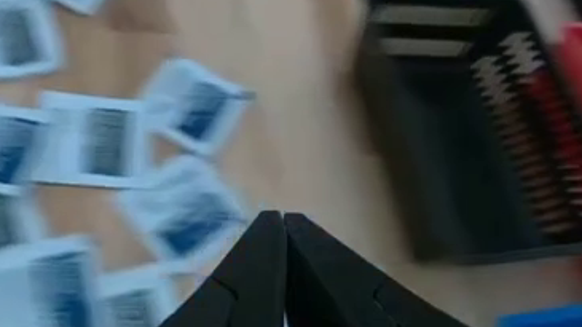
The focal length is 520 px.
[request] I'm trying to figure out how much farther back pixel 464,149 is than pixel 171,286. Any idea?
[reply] 93 mm.
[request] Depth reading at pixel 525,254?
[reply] 240 mm.
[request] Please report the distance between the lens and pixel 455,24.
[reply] 320 mm.
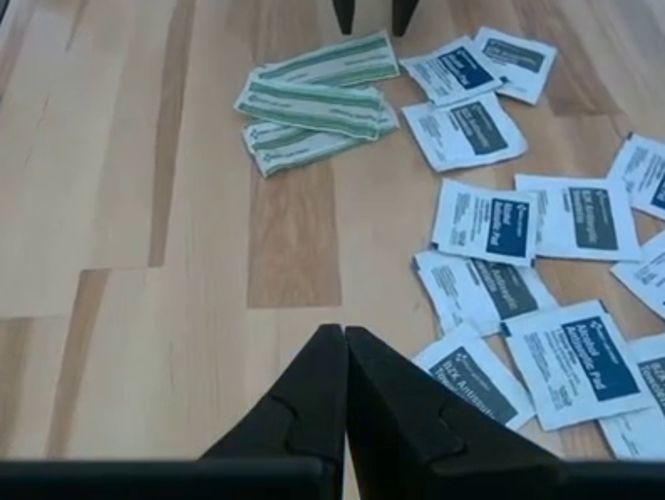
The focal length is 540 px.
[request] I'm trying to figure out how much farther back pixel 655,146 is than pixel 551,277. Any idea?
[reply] 42 mm.
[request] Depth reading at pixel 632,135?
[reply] 320 mm.
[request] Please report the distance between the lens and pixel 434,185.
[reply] 301 mm.
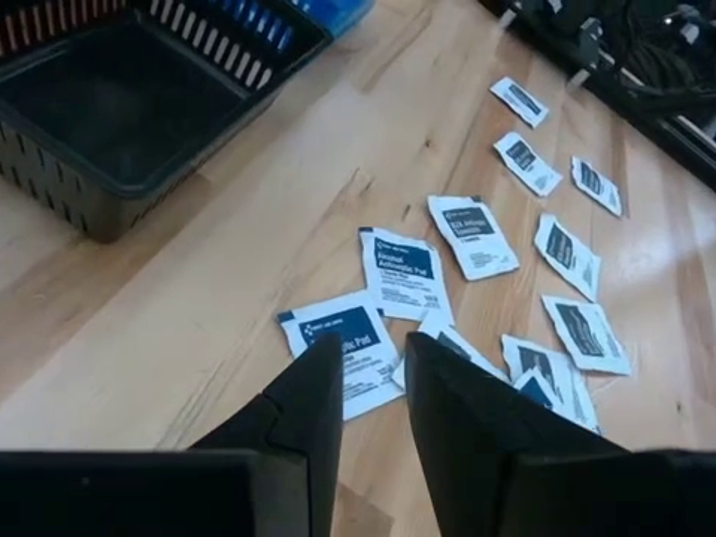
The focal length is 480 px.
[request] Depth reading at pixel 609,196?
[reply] 435 mm.
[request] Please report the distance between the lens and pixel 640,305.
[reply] 358 mm.
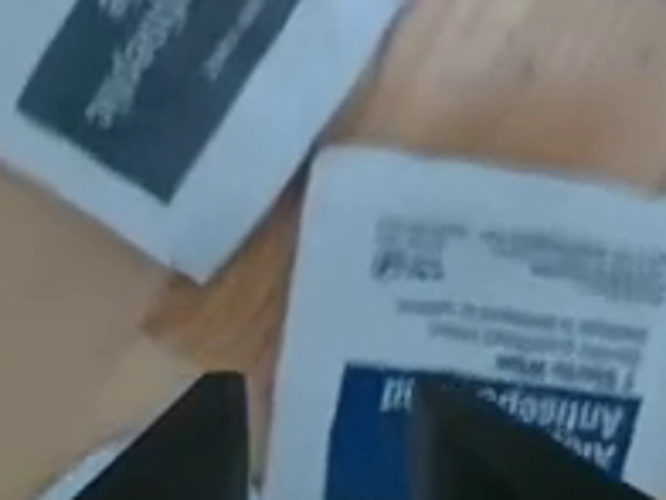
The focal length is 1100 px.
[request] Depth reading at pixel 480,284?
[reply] 129 mm.
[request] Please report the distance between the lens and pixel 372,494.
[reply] 134 mm.
